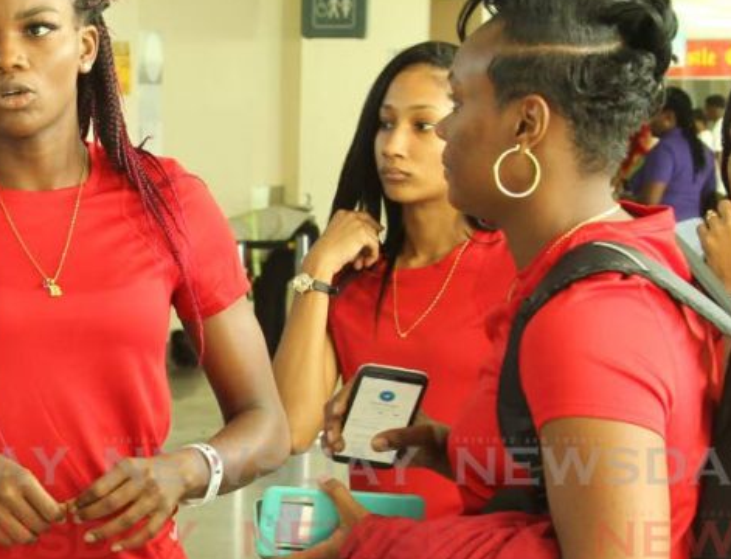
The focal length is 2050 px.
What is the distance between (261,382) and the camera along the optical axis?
2.61 metres

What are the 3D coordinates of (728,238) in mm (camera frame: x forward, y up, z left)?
(2909, 57, -511)

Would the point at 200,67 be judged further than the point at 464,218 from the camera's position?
Yes

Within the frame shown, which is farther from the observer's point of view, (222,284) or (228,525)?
(228,525)

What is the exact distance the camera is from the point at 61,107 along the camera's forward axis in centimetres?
245

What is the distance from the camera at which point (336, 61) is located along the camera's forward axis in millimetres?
18521

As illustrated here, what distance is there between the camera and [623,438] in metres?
1.88

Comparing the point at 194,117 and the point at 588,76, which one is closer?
the point at 588,76

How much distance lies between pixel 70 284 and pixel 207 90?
14.7 metres

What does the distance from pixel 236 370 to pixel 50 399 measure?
31cm

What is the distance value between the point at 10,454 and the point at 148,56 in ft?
43.7

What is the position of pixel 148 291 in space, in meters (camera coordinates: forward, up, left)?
(2.41, -0.01, 0.26)

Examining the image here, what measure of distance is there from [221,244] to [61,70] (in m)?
0.29

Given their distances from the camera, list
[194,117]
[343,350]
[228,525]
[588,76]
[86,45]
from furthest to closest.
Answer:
[194,117] → [228,525] → [343,350] → [86,45] → [588,76]

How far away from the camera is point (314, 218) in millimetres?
16914

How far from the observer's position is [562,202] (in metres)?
2.06

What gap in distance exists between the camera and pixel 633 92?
6.79ft

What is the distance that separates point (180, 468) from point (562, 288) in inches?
24.4

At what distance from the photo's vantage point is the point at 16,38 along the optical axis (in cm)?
241

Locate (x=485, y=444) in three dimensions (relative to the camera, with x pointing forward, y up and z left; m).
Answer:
(2.09, -0.17, -0.12)

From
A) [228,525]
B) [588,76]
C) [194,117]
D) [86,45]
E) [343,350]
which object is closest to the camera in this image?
[588,76]

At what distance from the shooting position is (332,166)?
18669mm

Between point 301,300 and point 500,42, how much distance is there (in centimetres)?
136
